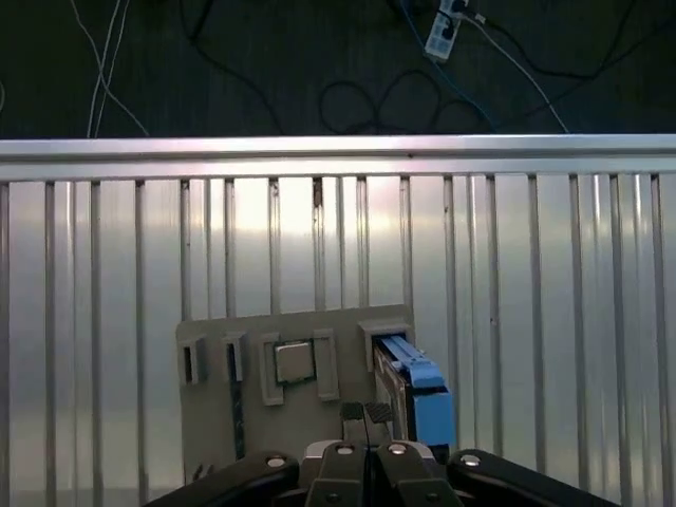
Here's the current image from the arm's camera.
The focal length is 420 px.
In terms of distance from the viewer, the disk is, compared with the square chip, closer.
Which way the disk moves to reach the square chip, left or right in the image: left.
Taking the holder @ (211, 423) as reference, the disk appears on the right side in the photo.
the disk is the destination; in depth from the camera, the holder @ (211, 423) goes closer
